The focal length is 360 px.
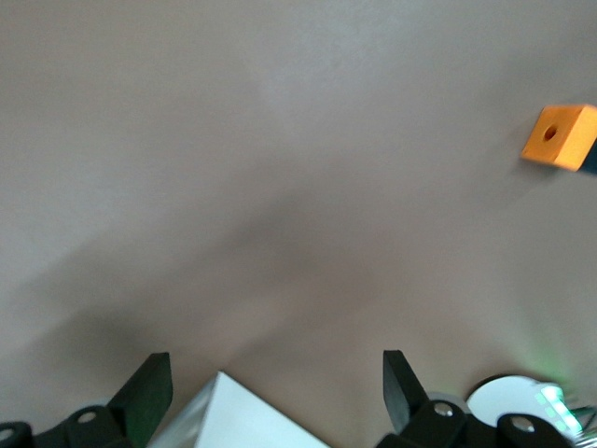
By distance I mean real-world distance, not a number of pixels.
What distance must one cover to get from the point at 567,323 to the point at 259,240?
52.9 centimetres

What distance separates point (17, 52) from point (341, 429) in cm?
77.7

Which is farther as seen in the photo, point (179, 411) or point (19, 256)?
point (179, 411)

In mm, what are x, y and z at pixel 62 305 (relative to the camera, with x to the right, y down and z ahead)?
(-389, 131, 585)

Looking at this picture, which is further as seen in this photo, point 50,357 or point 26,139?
point 50,357

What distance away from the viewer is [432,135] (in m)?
0.50

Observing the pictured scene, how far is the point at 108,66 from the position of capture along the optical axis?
477 millimetres

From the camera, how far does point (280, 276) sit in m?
0.57

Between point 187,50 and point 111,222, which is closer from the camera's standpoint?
point 187,50

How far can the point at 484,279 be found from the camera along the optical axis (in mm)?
571

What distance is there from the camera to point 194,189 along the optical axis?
0.53 meters

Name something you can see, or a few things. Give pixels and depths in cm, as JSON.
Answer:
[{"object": "orange block", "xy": [561, 136], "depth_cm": 44.5}]

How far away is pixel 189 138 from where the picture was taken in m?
0.51

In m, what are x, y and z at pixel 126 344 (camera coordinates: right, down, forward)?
(-0.295, 0.202, 0.607)

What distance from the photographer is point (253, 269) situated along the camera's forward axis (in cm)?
56.5

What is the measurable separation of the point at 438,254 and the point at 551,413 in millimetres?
316

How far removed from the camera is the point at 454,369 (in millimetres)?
623

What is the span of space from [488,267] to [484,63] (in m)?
0.30
